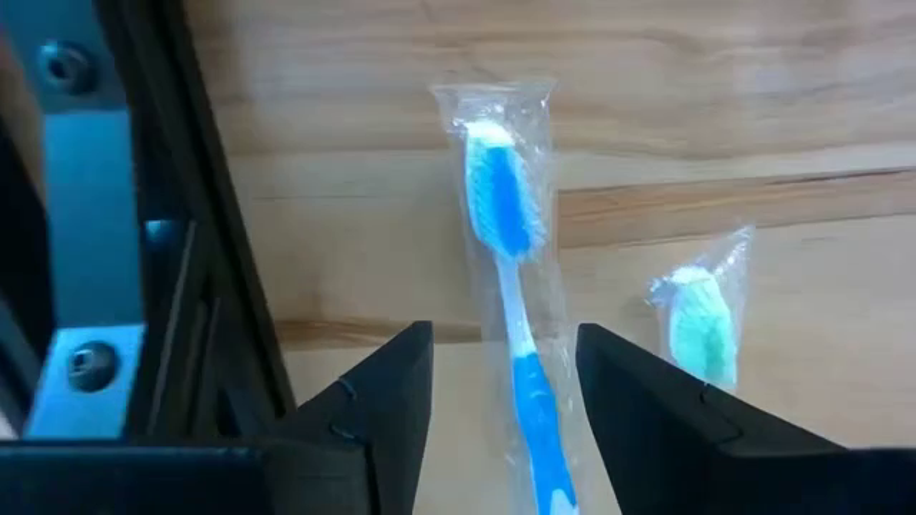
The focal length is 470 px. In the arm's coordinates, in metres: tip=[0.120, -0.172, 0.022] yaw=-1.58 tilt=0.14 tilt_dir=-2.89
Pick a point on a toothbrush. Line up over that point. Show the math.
Toothbrush: at (504, 213)
Going straight down, the gripper lands at: (494, 291)
Error right in the picture ≈ 0.002 m
Error up in the picture ≈ 0.025 m
Picture right, in the arm's axes = (cos(yaw), sin(yaw)) = (cos(-1.58), sin(-1.58)) = (-0.009, -1.000)
Picture up, in the arm's axes = (-sin(yaw), cos(yaw)) = (1.000, -0.009)
Move = error right × picture right + error up × picture up = 0.002 × (-0.009, -1.000) + 0.025 × (1.000, -0.009) = (0.025, -0.002) m
New position = tip + move = (0.120, -0.172) + (0.025, -0.002) = (0.145, -0.174) m
Length of the move = √(0.025² + (-0.002)²) = 0.025 m
Lined up already (within 0.02 m)? 0.025 ≥ 0.02, so no
